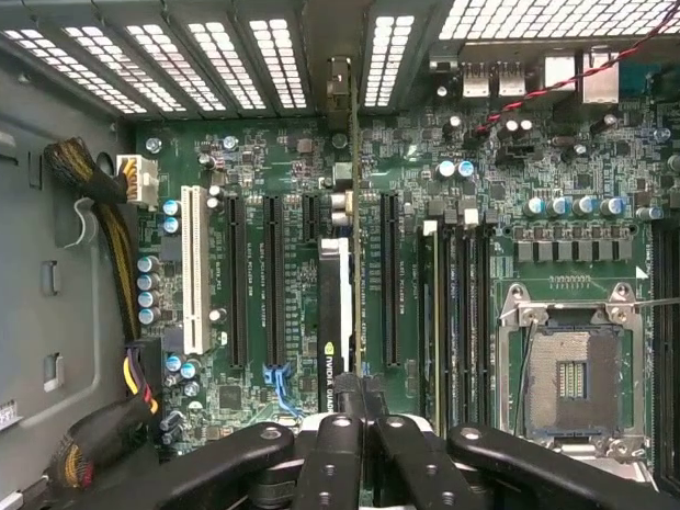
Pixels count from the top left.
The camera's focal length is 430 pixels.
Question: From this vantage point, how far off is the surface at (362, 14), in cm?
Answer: around 13.5 cm

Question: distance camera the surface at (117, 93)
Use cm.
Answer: around 19.1 cm

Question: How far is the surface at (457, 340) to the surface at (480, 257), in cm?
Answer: around 4.6 cm

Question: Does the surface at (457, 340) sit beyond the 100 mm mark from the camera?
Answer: yes

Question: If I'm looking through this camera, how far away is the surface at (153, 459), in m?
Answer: around 0.203 m

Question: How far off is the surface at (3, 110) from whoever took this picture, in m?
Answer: around 0.151 m

